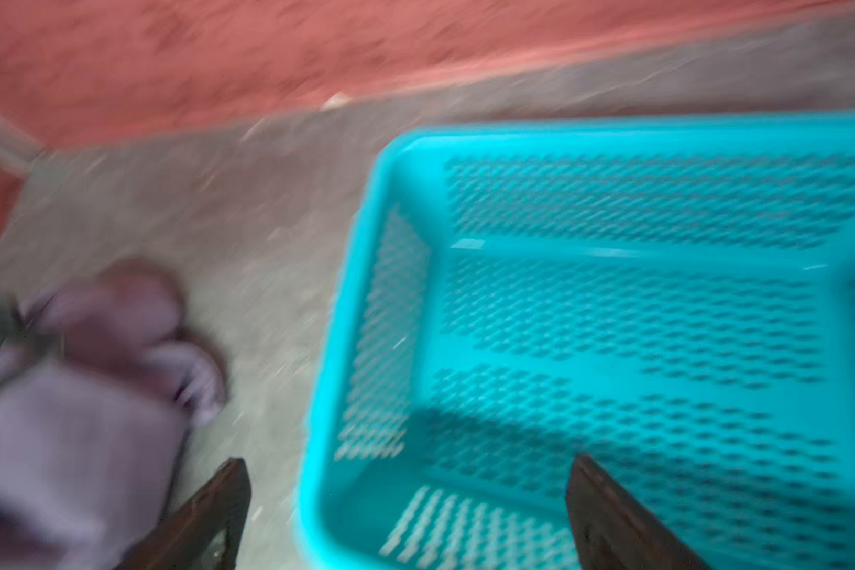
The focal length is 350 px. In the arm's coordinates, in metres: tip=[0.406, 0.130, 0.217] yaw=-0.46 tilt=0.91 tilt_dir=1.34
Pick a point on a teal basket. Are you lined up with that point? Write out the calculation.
Teal basket: at (635, 291)
Spot straight below the gripper: (478, 460)
Offset right in the picture ≈ 0.135 m
Offset up in the picture ≈ 0.118 m
Picture right, in the arm's axes = (cos(yaw), sin(yaw)) = (cos(-0.46), sin(-0.46)) = (0.896, -0.444)
Picture up, in the arm's axes = (-sin(yaw), cos(yaw)) = (0.444, 0.896)
Move = offset right × picture right + offset up × picture up = 0.135 × (0.896, -0.444) + 0.118 × (0.444, 0.896) = (0.173, 0.046) m
New position = tip + move = (0.406, 0.130) + (0.173, 0.046) = (0.579, 0.176) m
Distance to move = √(0.173² + 0.046²) = 0.179 m
Lined up (within 0.02 m)? 0.179 ≥ 0.02, so no
